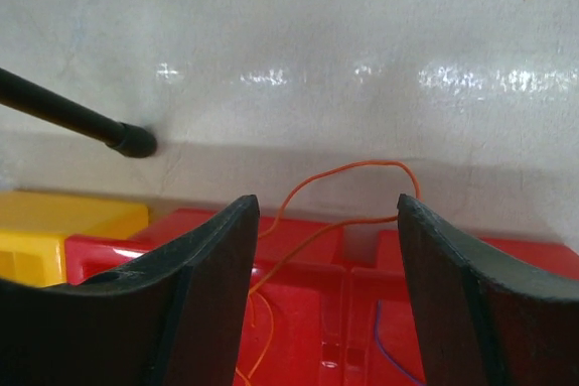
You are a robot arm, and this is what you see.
### In this image, how far are the gripper's fingertips from the yellow plastic bin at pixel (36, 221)?
Options: 0.153 meters | 0.089 meters | 0.453 meters | 0.263 meters
0.153 meters

